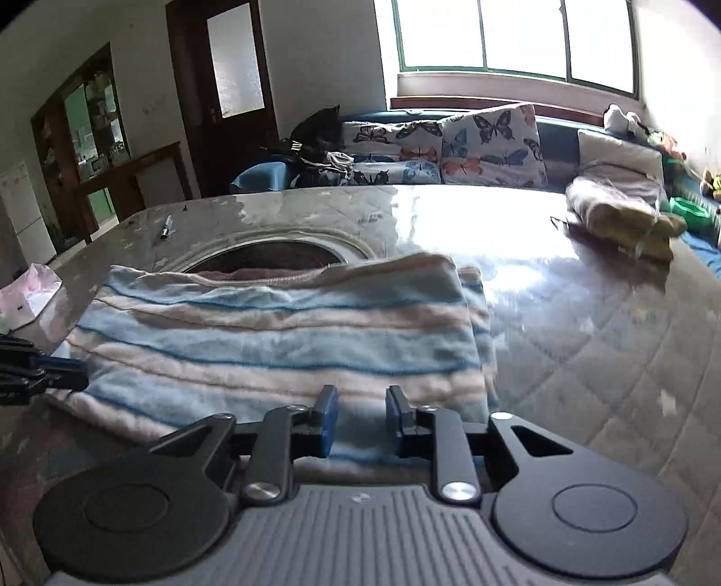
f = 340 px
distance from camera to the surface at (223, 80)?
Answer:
85.0 inches
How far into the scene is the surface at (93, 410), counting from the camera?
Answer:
7.5 inches
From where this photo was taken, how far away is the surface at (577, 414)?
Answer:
6.6 inches
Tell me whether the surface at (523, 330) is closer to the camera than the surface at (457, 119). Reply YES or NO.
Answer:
YES
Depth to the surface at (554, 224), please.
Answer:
15.0 inches
